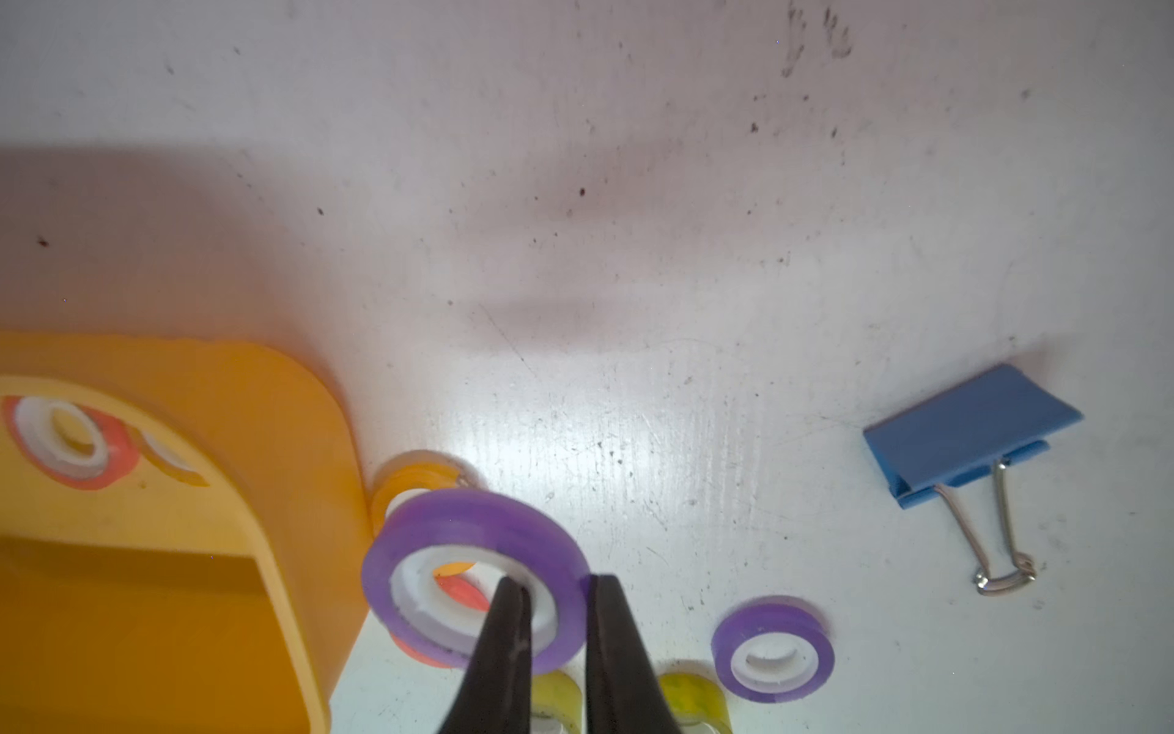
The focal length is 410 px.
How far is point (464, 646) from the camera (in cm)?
11.0
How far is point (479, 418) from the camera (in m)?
0.169
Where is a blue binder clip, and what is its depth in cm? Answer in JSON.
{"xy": [980, 426], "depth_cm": 13.9}
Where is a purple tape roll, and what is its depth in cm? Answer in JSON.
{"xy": [772, 648], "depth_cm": 20.4}
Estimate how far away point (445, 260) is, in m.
0.147
